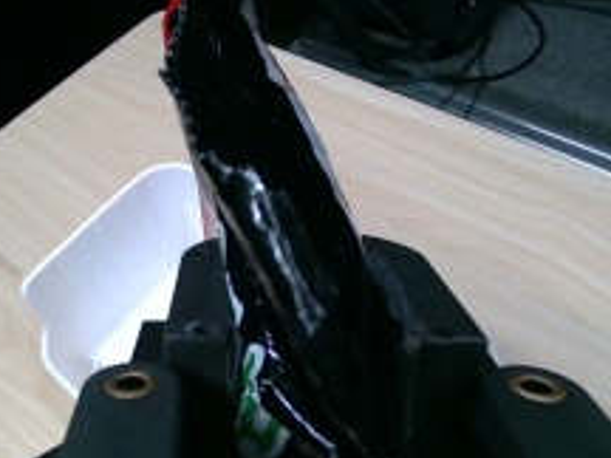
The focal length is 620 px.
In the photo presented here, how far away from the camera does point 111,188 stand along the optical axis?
497mm

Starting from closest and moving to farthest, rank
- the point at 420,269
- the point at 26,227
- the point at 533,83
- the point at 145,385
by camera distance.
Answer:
1. the point at 145,385
2. the point at 420,269
3. the point at 26,227
4. the point at 533,83

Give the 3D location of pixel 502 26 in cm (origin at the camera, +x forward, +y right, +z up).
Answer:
(153.6, 46.3, 48.3)

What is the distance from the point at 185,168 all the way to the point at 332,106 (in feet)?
0.628

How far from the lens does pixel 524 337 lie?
1.247 ft

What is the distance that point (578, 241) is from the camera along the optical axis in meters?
0.416

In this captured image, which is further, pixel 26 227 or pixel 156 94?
pixel 156 94

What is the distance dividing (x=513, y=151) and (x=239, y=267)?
42.1 cm

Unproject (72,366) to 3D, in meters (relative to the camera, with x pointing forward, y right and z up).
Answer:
(0.365, -0.145, -0.085)

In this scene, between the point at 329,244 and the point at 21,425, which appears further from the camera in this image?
the point at 21,425

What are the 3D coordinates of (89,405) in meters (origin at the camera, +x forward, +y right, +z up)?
(0.064, -0.023, -0.019)

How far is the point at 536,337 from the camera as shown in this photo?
379 millimetres

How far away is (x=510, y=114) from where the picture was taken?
136.7cm

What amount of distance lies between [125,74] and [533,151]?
1.220 ft

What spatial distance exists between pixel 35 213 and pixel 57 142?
0.083 meters

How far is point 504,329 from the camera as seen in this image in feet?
1.263

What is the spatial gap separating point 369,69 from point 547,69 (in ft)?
1.285

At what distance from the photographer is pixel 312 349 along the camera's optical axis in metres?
0.079

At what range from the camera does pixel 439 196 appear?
0.452m

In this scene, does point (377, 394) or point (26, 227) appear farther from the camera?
point (26, 227)

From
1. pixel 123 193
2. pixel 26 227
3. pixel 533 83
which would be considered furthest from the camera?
pixel 533 83

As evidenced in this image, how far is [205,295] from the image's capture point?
0.279 feet

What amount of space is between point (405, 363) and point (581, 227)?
383 millimetres
